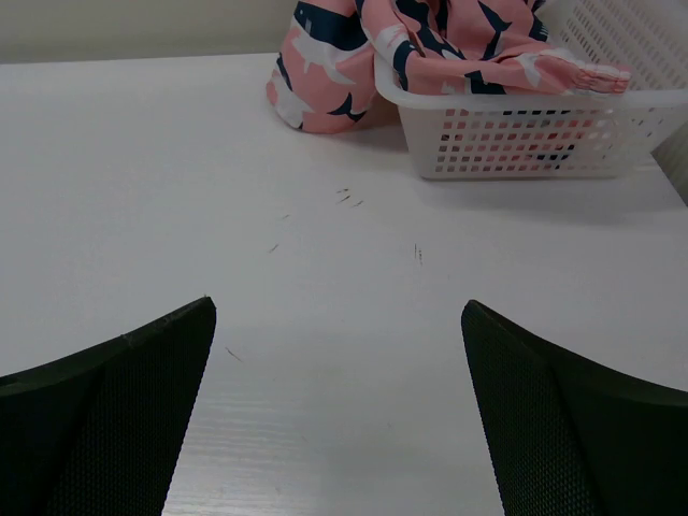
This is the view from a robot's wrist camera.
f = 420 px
Which has the larger depth value, the spot at (352, 344) or the spot at (669, 213)?
The spot at (669, 213).
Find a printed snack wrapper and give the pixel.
I'd need a view that shows the printed snack wrapper, and this one doesn't.
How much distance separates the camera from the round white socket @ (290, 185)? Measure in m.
The camera can't see the round white socket from here.
Does the basket @ (527, 135) lie beyond 0.1 m of the camera? Reply YES or NO.
YES.
